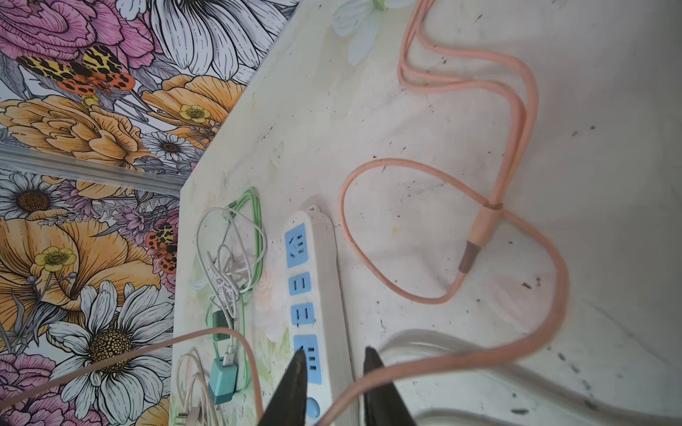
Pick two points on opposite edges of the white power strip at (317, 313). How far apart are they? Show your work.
Actual span ≈ 4.9 cm
Endpoints: (290, 317), (343, 311)
Span in the image = √((343 - 290)² + (317 - 311)²) = 53 px
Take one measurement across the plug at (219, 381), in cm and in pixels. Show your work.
Actual span ≈ 3.9 cm
Endpoints: (209, 380), (235, 383)
Span in the image = √((235 - 209)² + (383 - 380)²) = 26 px
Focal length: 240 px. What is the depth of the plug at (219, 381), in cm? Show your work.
Depth = focal length × actual span / span in the image = 240 × 3.9 / 26 = 36.0 cm
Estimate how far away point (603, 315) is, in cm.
10.3
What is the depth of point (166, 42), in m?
0.388
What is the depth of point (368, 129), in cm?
21.1
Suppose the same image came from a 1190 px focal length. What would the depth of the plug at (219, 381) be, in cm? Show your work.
Depth = focal length × actual span / span in the image = 1190 × 3.9 / 26 = 178.5 cm
